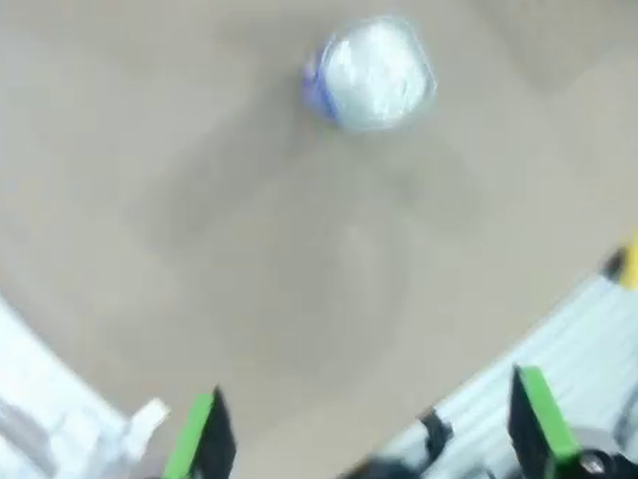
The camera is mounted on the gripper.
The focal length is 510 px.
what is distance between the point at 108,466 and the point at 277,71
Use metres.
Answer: About 0.332 metres apart.
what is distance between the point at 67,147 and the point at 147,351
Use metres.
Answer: About 0.166 metres apart.
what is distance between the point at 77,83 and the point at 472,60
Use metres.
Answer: About 0.286 metres apart.
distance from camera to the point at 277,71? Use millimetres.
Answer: 341 millimetres from the camera.
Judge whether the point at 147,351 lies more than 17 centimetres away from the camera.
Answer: yes
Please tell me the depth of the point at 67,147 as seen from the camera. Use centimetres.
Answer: About 33.6 centimetres.
